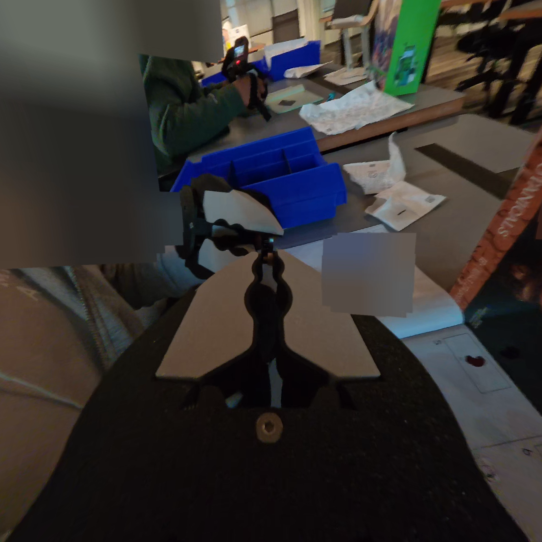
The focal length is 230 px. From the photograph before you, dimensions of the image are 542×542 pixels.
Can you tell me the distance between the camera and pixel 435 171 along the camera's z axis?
0.448 metres

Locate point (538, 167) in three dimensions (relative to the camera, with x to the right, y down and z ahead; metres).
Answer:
(0.174, -0.068, 0.148)

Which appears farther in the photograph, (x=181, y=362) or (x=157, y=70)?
(x=157, y=70)

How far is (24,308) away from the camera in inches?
7.25

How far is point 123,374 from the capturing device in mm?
64

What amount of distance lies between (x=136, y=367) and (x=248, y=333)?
0.034 metres

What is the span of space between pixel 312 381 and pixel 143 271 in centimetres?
32.1

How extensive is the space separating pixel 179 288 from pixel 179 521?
32.1cm

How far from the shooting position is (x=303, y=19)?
481.2cm

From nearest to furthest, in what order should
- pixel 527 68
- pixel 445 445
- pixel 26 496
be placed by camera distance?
pixel 445 445
pixel 26 496
pixel 527 68

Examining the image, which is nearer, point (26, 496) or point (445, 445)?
point (445, 445)

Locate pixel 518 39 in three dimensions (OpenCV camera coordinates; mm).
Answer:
(1584, -1483, 1454)

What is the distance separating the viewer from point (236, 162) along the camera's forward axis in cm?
51.3

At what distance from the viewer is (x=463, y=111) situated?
2078 millimetres

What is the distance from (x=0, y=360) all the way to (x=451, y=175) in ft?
2.100

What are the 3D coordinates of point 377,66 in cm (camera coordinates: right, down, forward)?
(32.4, -62.4, 69.5)

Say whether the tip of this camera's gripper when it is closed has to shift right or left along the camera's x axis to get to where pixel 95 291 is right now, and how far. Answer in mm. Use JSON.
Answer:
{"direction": "left", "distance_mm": 180}

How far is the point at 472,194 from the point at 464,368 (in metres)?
0.311

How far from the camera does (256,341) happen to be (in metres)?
0.073

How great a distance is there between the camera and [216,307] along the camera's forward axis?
0.086m

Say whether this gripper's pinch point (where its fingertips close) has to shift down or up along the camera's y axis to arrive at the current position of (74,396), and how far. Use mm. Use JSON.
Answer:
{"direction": "down", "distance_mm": 110}

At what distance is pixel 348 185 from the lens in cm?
48.2

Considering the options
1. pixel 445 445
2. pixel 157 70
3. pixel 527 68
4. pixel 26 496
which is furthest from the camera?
pixel 527 68

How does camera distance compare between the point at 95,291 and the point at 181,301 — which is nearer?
the point at 181,301

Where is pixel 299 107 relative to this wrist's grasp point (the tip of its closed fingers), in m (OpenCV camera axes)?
(0.105, -0.574, 0.670)

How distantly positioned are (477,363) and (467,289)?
0.073 m

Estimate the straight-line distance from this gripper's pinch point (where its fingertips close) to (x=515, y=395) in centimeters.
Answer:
25.8
